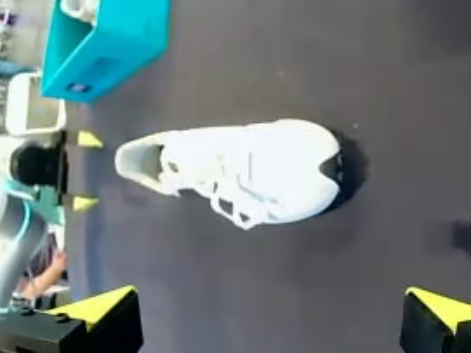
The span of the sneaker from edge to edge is 10.1 cm.
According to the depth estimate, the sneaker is 35.4 cm from the camera.
